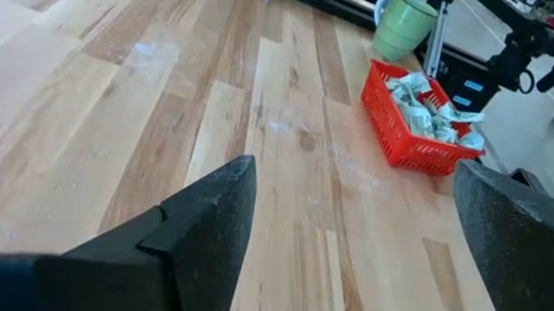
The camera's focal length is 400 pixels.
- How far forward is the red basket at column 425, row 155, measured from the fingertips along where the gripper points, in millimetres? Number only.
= 307
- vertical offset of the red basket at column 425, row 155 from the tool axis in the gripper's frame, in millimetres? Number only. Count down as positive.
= 144
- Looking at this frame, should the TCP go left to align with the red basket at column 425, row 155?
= no
